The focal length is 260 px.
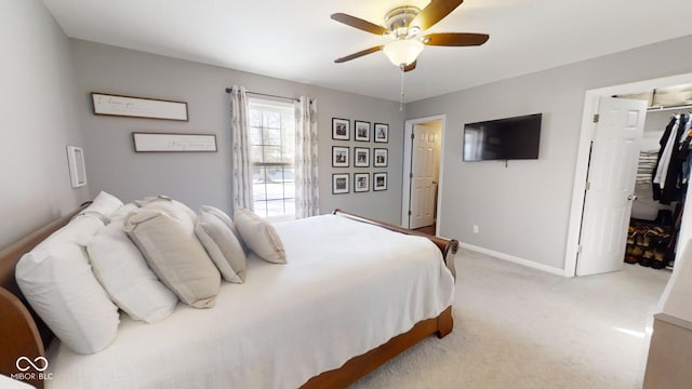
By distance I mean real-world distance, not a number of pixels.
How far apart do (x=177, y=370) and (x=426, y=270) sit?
140cm

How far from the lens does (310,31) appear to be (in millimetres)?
2234

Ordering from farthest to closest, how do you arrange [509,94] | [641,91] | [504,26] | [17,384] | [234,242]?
[509,94], [641,91], [504,26], [234,242], [17,384]

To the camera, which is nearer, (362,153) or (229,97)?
(229,97)

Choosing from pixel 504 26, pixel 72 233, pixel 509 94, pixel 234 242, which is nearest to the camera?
pixel 72 233

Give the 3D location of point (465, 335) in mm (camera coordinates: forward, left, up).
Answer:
(1996, -918, -1084)

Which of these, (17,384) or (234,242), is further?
(234,242)

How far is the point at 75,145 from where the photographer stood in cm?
221

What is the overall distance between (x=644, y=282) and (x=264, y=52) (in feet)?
15.7

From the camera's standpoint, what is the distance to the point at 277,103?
3453 millimetres

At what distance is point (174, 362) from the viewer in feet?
3.02

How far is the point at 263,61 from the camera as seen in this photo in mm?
2854

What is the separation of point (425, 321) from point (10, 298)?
195cm

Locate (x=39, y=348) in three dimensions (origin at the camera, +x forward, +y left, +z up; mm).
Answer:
(772, 911, -458)

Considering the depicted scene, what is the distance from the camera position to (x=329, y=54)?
270 centimetres

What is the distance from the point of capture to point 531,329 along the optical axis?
2.09 m

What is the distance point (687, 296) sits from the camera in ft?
3.51

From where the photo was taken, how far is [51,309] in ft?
2.67

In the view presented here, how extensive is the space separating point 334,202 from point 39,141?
3077mm

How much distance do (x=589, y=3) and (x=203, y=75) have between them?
3480 millimetres

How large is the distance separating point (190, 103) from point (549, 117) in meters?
4.14

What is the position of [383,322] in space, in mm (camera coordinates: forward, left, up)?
(1514, -217, -746)

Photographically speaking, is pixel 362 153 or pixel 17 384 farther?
pixel 362 153
